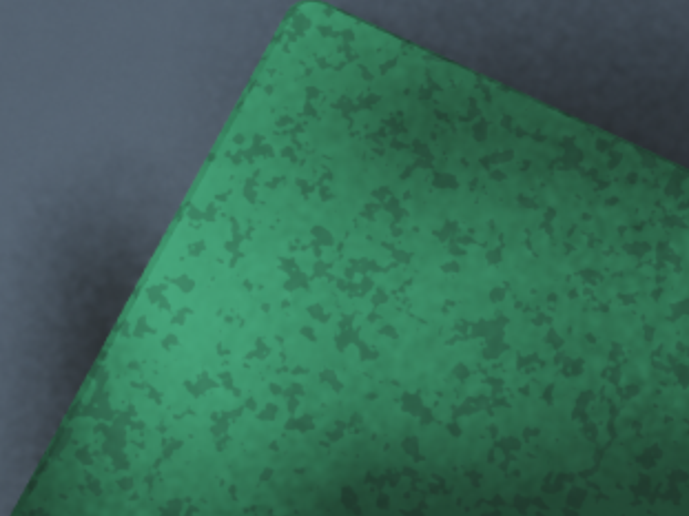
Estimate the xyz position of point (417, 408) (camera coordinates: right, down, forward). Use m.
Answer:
(0.008, 0.017, 0.165)

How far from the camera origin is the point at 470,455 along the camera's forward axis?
0.164m

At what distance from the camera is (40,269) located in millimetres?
196

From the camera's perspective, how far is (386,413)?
0.164m

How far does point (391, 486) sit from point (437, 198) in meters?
0.035

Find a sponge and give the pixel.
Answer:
(415, 377)

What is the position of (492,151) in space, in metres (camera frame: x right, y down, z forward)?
(0.018, -0.013, 0.176)

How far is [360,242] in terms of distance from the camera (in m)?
0.171

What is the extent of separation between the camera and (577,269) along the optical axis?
0.566 ft

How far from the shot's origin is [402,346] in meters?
0.167

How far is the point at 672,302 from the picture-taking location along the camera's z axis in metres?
0.173

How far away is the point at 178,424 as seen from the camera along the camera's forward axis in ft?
0.528
